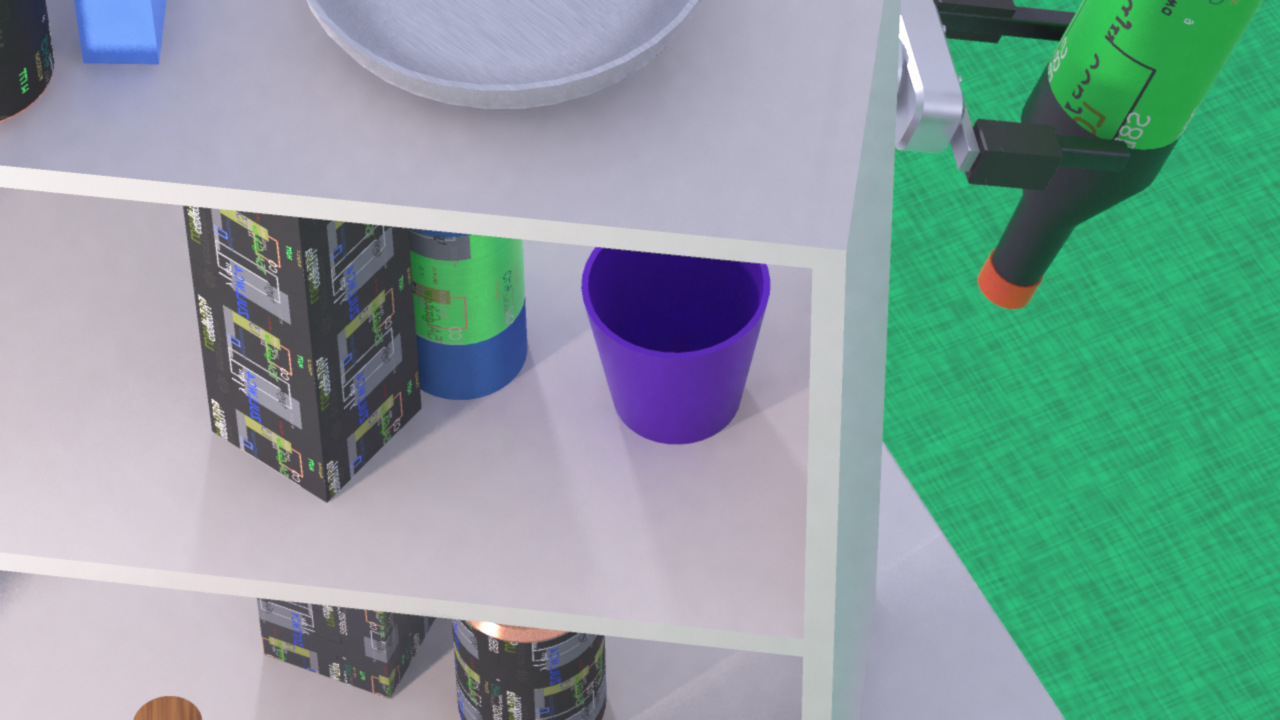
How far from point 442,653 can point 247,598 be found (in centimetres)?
10.6

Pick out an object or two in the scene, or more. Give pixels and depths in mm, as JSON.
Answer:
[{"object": "bottle", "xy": [1111, 96], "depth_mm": 2441}]

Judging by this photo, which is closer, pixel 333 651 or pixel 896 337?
pixel 333 651

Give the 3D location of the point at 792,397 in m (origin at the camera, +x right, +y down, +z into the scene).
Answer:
(0.069, 0.017, 2.252)

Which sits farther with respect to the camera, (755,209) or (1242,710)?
(1242,710)

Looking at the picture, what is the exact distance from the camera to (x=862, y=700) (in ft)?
8.159

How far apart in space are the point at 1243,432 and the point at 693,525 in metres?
1.516

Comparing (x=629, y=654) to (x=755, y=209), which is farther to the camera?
(x=629, y=654)

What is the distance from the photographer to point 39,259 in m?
2.308

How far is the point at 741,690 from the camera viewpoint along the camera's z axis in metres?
2.475

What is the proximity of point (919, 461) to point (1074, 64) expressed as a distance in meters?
1.220

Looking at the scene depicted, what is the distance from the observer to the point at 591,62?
6.610 ft

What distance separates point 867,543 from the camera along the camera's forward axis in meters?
2.380

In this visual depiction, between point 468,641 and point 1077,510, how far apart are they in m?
1.297

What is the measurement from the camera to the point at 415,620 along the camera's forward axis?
2.472m

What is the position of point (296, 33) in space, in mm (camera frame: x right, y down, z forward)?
(-141, -134, 2034)

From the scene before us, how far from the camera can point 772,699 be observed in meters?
2.472

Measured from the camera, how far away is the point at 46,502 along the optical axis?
222.0 cm
